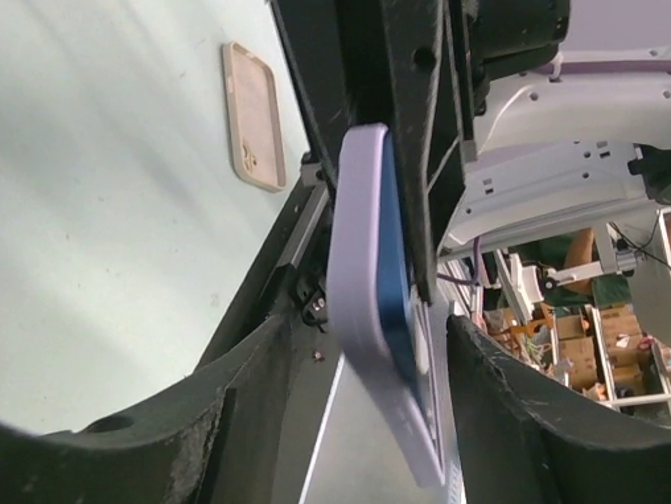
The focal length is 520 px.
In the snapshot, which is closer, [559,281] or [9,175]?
[9,175]

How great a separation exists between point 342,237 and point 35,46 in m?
0.329

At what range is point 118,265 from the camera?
0.364 meters

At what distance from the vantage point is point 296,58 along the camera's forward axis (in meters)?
0.180

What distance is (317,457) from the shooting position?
500 millimetres

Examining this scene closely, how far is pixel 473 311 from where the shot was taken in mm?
1091

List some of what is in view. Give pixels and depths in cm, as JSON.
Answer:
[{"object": "blue phone", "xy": [395, 286], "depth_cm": 12.0}, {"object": "lilac phone case", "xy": [358, 245], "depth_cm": 12.1}]

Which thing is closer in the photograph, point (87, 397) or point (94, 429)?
point (94, 429)

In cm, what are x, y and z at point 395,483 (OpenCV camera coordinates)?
(7.4, 28.5, 62.3)

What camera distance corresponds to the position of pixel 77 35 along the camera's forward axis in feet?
1.261

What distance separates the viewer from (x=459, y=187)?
212mm

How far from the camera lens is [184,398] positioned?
0.088 metres

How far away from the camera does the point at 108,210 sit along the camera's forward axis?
37.0cm

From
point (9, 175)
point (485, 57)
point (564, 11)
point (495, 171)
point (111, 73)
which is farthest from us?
point (495, 171)

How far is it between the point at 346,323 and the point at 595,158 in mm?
395

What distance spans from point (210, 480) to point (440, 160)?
151mm

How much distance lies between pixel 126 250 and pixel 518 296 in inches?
52.26

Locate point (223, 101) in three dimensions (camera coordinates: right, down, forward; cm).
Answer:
(-10.8, -14.8, 51.8)
